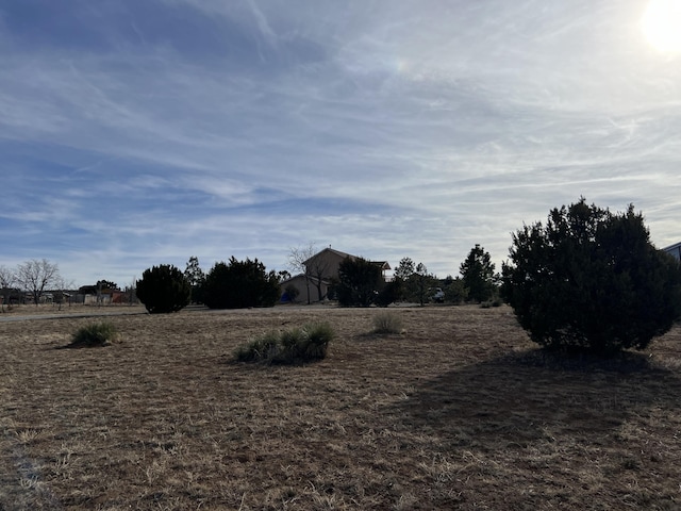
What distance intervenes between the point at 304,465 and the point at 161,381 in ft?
14.8

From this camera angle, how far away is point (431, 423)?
5398 millimetres

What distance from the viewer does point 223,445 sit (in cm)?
481

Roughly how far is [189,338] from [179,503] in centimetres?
1034

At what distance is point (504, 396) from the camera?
6578 mm

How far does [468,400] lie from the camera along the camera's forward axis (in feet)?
20.8

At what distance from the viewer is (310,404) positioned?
20.7ft

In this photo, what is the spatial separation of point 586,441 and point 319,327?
20.1 feet

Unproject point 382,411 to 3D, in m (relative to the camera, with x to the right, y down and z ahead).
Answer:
(0.48, 1.78, 5.87)

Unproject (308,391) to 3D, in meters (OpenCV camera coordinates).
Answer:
(-0.44, 1.86, 7.04)

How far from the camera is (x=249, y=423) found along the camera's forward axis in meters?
5.54

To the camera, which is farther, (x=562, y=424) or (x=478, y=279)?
(x=478, y=279)

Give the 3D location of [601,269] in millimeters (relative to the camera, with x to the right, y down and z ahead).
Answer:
(4375, 241, 8609)

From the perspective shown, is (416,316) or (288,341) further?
(416,316)

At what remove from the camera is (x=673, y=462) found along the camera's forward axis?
13.6 feet

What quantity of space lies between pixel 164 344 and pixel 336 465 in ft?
30.6

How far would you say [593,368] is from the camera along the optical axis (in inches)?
331

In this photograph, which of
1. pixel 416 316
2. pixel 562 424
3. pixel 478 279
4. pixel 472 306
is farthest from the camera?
pixel 478 279

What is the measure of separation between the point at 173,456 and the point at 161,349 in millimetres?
7622

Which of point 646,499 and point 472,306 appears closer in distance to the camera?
point 646,499

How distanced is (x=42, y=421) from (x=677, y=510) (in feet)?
19.8

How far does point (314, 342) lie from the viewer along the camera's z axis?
9922 mm

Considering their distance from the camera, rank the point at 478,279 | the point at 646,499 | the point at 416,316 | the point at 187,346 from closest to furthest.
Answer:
the point at 646,499 → the point at 187,346 → the point at 416,316 → the point at 478,279
